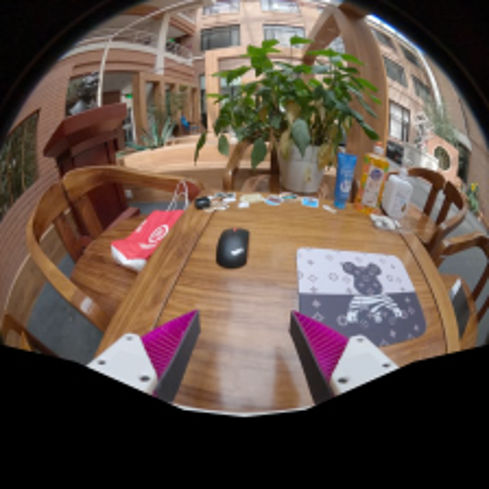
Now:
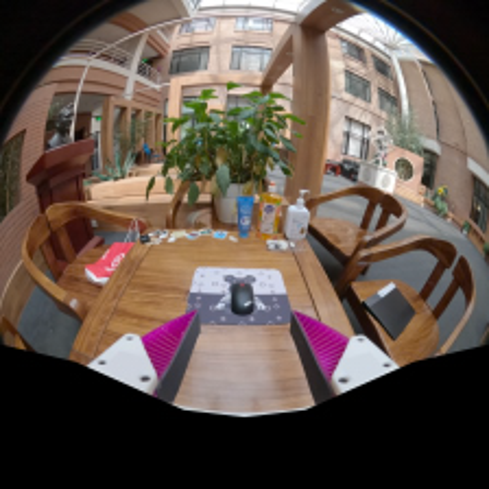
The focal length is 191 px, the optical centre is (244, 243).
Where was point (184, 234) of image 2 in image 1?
[260, 199]
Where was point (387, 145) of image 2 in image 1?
[428, 131]
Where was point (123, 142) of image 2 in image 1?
[158, 115]
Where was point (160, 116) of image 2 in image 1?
[196, 90]
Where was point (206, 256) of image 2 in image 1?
[303, 231]
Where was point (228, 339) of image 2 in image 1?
hidden
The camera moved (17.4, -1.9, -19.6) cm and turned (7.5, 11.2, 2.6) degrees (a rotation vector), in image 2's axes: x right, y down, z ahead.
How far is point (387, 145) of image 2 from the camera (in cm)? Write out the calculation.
Match in image 1: (428, 131)
Lens distortion: too large to triangulate
Estimated depth ≈ 394.3 cm
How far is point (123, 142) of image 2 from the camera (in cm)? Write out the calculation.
Match in image 1: (158, 115)
Lens distortion: too large to triangulate
Estimated depth ≈ 444.8 cm
